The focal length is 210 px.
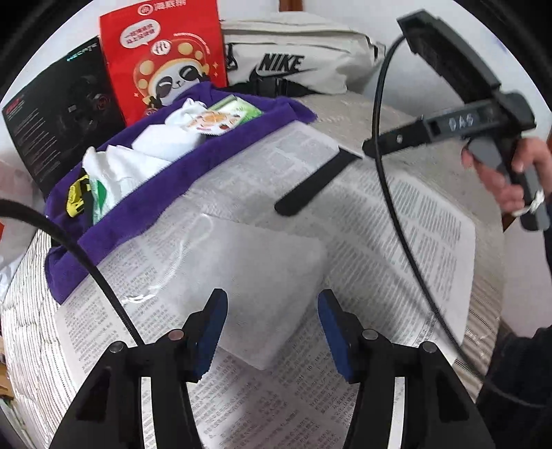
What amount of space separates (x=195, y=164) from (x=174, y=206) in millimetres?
44

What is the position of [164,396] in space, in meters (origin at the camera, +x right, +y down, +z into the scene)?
(-0.032, 0.047, 0.044)

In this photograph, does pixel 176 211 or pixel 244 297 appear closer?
pixel 244 297

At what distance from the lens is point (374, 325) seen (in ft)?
0.377

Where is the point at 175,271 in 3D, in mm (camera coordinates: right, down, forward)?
(-73, 24, 145)

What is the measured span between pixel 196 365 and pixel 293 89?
1.480ft

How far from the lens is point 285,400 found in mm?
94

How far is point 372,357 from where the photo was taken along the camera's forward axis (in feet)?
0.200

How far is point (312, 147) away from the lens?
0.228 m

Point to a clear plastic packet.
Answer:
(255,276)

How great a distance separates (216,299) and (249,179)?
5.07 inches

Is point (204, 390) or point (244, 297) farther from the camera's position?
point (244, 297)

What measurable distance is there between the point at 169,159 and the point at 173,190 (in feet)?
0.184

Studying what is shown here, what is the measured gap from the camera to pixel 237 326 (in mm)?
122

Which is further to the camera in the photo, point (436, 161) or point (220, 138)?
point (436, 161)

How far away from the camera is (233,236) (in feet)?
0.529

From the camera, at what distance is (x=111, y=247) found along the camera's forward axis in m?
0.150

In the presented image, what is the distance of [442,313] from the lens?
0.113 meters
